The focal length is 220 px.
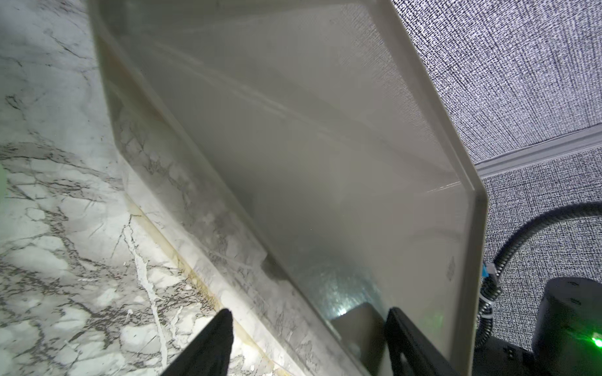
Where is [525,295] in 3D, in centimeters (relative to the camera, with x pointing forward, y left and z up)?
(55.5, -57.6, -25.9)

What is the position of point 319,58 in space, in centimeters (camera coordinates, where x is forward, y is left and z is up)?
(10.4, -0.9, 5.7)

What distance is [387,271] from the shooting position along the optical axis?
0.363ft

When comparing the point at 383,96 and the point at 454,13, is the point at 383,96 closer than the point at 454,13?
Yes

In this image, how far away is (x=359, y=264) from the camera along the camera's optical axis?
103 millimetres

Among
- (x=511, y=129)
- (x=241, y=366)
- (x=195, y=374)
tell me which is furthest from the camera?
(x=511, y=129)

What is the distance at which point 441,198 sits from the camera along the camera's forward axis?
157 millimetres

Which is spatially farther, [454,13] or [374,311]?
[454,13]

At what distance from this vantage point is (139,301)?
0.203 meters

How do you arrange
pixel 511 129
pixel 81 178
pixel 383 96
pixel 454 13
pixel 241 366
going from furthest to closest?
1. pixel 511 129
2. pixel 454 13
3. pixel 241 366
4. pixel 81 178
5. pixel 383 96

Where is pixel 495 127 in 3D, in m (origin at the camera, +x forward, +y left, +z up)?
(0.524, -0.464, 0.134)

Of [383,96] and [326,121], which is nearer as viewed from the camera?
[326,121]

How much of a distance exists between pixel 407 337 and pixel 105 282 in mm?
243

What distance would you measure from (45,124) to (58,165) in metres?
0.036

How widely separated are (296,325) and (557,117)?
28.35 inches

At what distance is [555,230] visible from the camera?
0.538m

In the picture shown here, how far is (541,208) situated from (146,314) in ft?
2.798

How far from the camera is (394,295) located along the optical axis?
0.363ft

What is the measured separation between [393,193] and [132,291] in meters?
0.238

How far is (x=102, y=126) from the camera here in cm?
21.8

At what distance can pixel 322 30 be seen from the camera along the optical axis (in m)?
0.111

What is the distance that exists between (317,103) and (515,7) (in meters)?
0.404

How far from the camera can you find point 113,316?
0.191 meters
